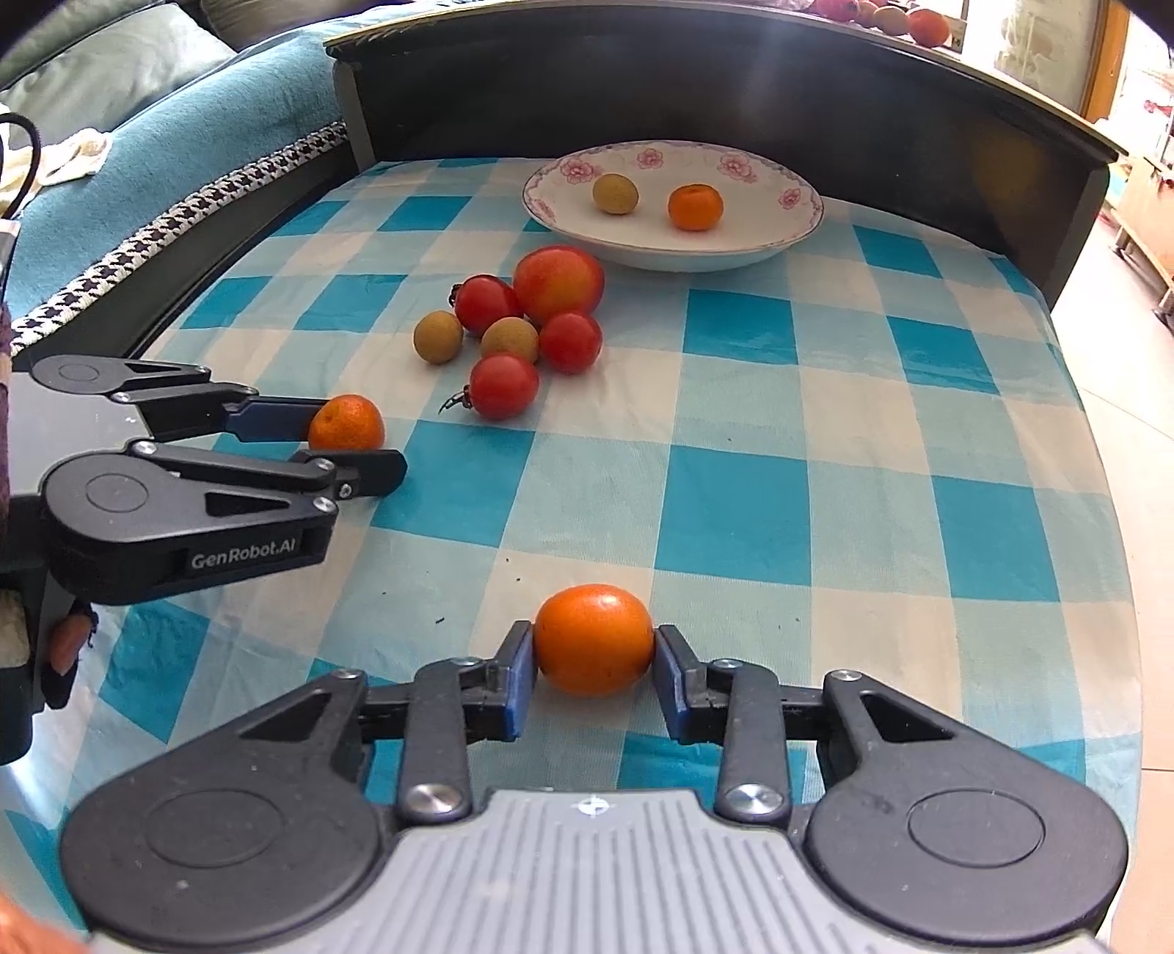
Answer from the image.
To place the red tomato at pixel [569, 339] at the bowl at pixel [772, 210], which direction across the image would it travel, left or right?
Right.
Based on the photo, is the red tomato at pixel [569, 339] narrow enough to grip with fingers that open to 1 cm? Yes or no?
No.
